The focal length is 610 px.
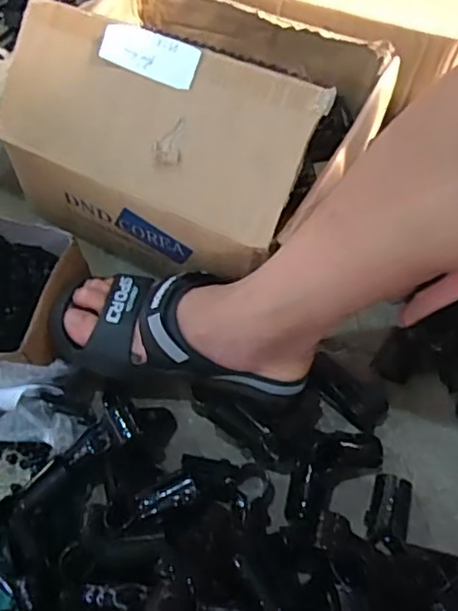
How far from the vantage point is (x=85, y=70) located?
567 millimetres

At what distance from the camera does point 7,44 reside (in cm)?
83.1

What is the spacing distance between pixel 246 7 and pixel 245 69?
20.6cm

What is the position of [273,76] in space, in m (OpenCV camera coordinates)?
(0.035, -0.189, 0.519)

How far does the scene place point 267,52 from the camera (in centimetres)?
71.5

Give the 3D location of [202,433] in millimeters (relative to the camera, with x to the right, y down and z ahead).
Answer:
(-27, 125, 592)

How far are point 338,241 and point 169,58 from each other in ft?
0.791

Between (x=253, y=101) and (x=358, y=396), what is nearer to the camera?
(x=253, y=101)

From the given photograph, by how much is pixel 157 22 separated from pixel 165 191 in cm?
32.1

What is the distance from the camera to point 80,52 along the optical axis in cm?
56.5

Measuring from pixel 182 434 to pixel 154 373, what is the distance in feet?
0.225

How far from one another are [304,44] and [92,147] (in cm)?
27.6

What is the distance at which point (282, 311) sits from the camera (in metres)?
0.494

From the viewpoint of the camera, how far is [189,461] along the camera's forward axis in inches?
21.96

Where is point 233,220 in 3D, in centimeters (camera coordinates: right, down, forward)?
(0.3, -7.3, 53.5)

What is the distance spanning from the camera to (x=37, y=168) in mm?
613

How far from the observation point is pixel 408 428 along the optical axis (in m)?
0.602

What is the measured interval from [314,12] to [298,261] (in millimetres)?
353

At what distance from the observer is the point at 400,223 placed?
398 mm
